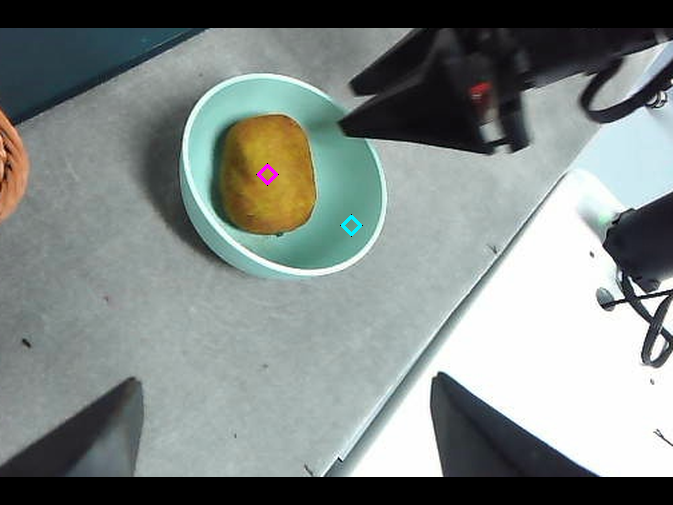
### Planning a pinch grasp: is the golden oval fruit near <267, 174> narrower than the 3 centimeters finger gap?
No

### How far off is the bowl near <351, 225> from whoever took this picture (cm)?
35.5 centimeters

